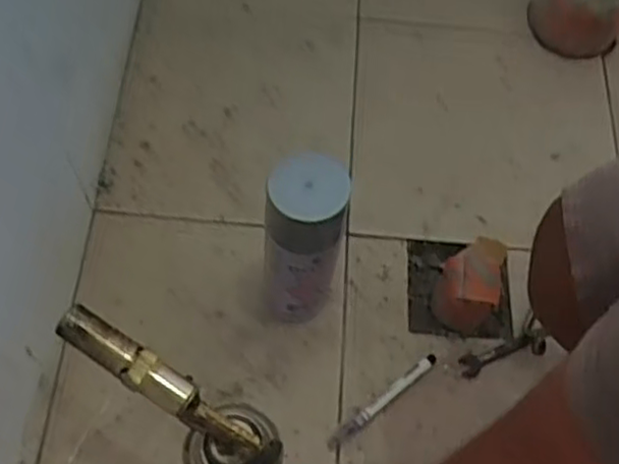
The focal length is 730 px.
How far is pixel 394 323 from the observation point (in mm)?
714

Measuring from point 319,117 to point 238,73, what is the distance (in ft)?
0.35

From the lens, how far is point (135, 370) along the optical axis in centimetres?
43.0

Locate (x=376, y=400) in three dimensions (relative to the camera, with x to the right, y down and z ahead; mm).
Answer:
(61, 154, 662)

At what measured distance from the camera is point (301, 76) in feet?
2.80

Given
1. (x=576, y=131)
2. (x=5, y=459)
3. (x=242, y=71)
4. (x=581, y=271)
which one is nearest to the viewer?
(x=581, y=271)

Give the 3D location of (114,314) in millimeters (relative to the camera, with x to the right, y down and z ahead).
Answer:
(-188, 80, 698)

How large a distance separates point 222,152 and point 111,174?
0.402 feet

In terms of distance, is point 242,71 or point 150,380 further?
point 242,71

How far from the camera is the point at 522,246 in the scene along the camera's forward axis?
0.76m

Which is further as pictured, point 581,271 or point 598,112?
point 598,112

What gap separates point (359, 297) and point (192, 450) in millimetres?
289

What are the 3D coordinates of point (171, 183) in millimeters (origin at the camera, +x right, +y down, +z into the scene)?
(-151, -53, 791)

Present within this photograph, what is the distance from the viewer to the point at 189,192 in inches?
30.93

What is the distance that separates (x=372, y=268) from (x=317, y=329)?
0.09 m

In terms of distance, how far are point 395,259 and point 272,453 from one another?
34.9cm

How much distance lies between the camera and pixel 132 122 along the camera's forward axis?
81.2 centimetres

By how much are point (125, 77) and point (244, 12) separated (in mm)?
194

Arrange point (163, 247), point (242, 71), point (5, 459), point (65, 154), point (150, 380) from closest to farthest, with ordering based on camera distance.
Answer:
point (150, 380) → point (5, 459) → point (65, 154) → point (163, 247) → point (242, 71)

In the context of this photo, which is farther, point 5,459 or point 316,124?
point 316,124

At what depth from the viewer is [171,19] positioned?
877 millimetres

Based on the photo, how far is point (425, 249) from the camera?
2.521ft

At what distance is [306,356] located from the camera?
2.294 feet
